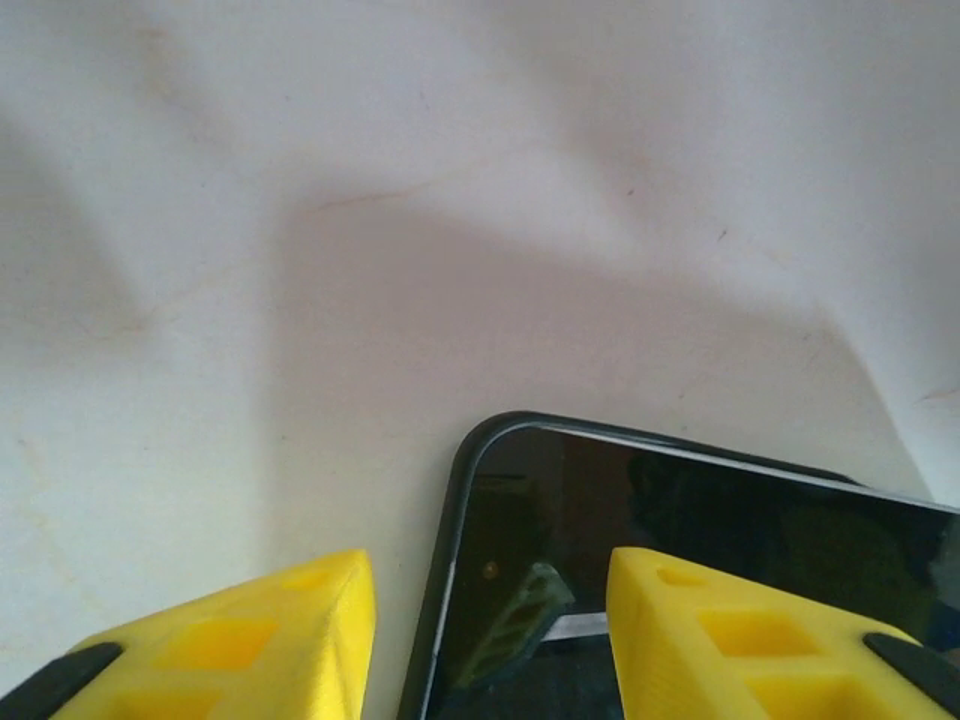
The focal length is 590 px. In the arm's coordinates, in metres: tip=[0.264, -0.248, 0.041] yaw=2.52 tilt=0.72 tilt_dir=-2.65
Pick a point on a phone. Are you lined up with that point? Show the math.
Phone: at (548, 494)
Spot straight below the gripper: (453, 561)
Offset right in the picture ≈ 0.018 m
Offset up in the picture ≈ 0.012 m
Picture right, in the arm's axes = (cos(yaw), sin(yaw)) = (cos(2.52), sin(2.52)) = (-0.813, 0.582)
Picture up, in the arm's axes = (-sin(yaw), cos(yaw)) = (-0.582, -0.813)
Move = offset right × picture right + offset up × picture up = 0.018 × (-0.813, 0.582) + 0.012 × (-0.582, -0.813) = (-0.022, 0.001) m
New position = tip + move = (0.264, -0.248) + (-0.022, 0.001) = (0.242, -0.247) m
Distance to move = √((-0.022)² + 0.001²) = 0.022 m
Lined up (within 0.02 m)? 0.022 ≥ 0.02, so no
